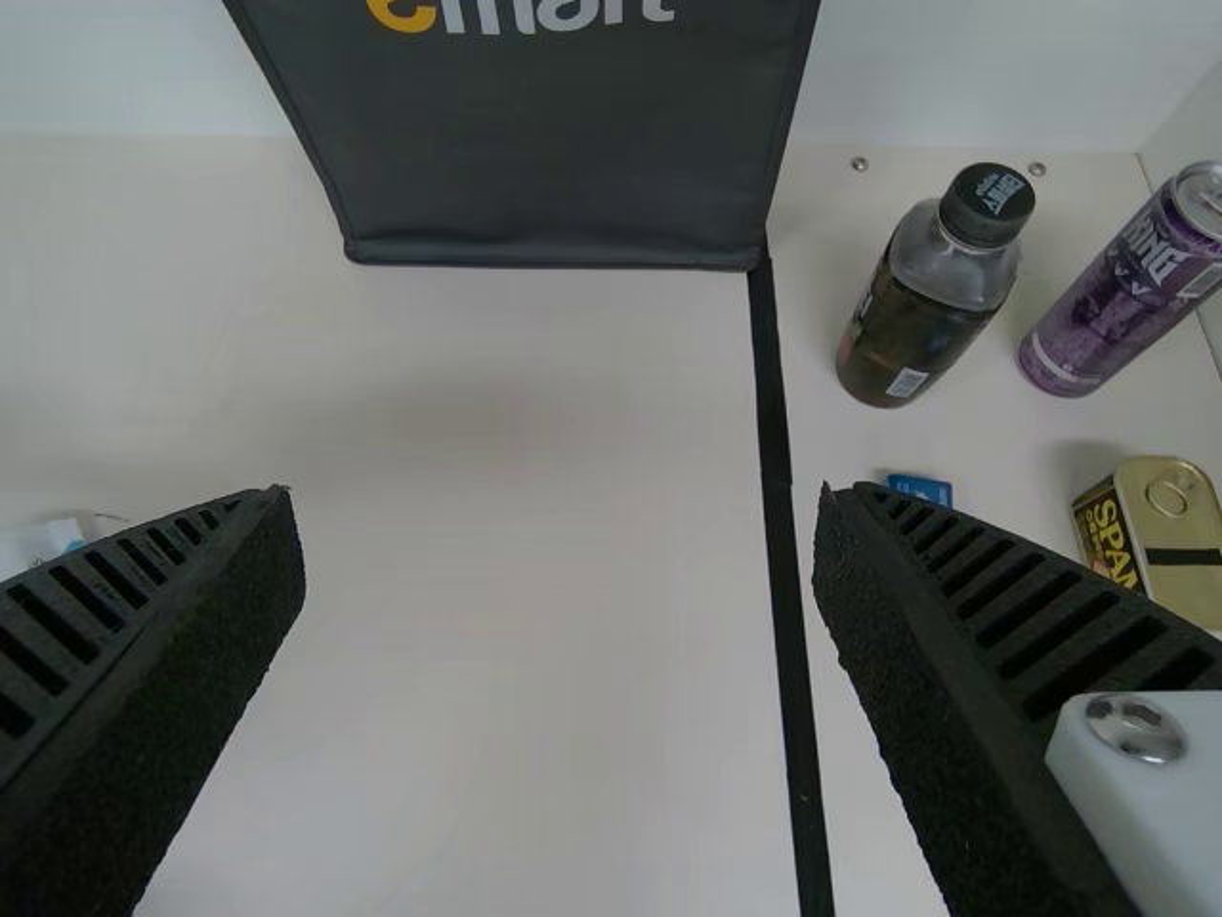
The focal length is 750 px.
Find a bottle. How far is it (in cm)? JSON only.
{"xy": [948, 266], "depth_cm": 38.2}
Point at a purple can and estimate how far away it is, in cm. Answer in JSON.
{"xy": [1156, 272], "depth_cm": 39.6}
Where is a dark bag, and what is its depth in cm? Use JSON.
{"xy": [478, 132], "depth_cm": 44.0}
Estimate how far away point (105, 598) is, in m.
0.082
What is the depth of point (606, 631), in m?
0.433
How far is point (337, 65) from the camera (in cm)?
39.9
